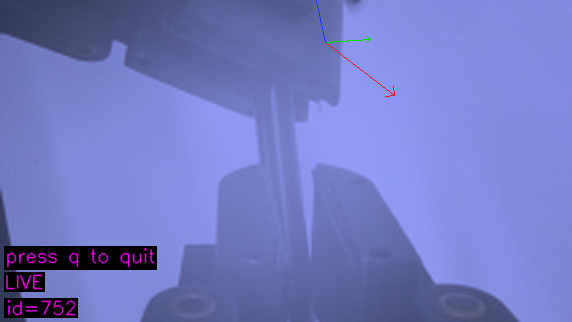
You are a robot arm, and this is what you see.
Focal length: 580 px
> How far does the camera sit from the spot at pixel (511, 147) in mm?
About 171 mm.
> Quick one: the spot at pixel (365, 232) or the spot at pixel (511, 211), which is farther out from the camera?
The spot at pixel (511, 211), by depth.
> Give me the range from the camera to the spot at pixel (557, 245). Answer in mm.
Depth: 163 mm.
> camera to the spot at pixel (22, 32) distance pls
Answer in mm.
Looks like 98 mm.
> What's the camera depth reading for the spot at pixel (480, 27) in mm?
Approximately 180 mm.
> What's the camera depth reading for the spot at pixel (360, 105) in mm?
Estimated at 181 mm.
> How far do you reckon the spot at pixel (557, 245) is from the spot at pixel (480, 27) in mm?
approx 67 mm
